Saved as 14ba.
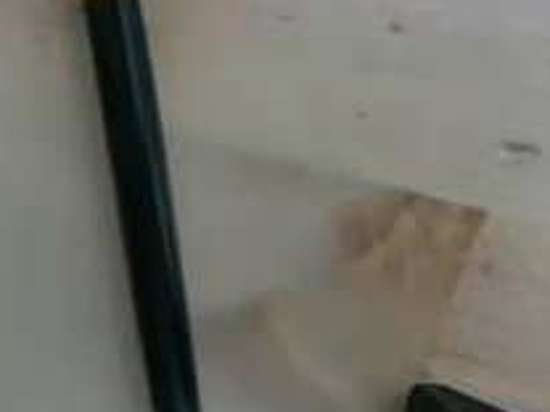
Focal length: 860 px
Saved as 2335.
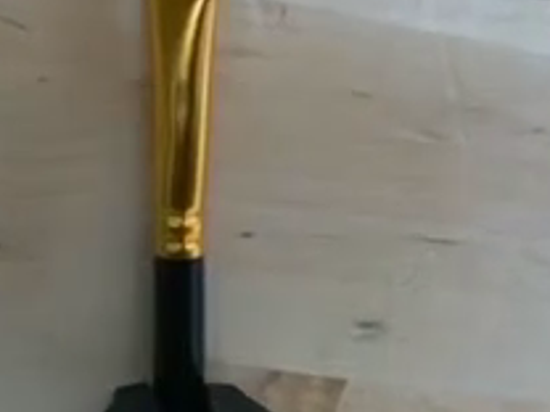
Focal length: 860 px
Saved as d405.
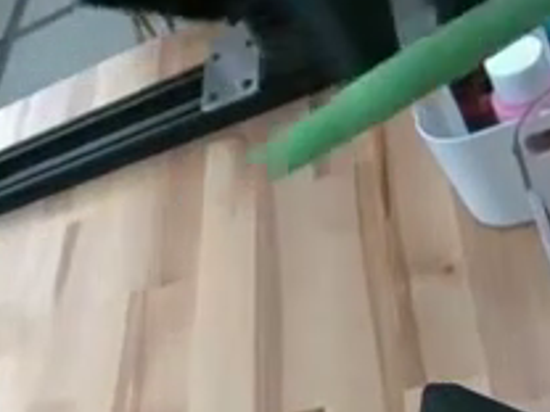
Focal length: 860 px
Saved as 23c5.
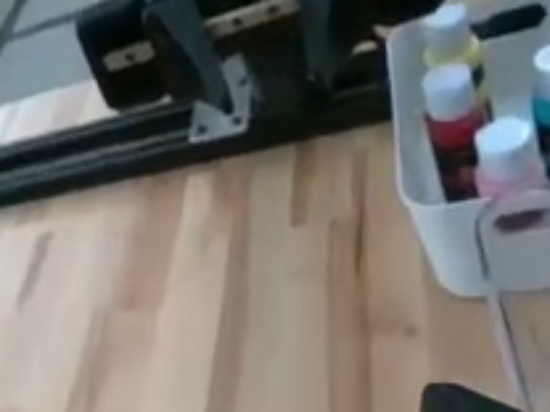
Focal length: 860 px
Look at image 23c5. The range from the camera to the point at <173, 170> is 28 in.
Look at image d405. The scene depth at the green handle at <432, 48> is 7 in.
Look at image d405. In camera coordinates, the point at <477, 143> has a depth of 18 in.
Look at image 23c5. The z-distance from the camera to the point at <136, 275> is 25 in.
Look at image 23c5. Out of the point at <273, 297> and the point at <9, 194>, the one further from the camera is the point at <9, 194>.
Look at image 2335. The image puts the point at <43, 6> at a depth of 4 in.
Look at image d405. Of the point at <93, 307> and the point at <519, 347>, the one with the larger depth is the point at <93, 307>.
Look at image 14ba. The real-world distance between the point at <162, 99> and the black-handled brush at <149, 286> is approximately 1 in.
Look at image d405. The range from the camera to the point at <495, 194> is 20 in.
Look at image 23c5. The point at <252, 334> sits 22 in from the camera.
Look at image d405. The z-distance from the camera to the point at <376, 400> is 19 in.
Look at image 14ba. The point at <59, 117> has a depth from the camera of 4 in.
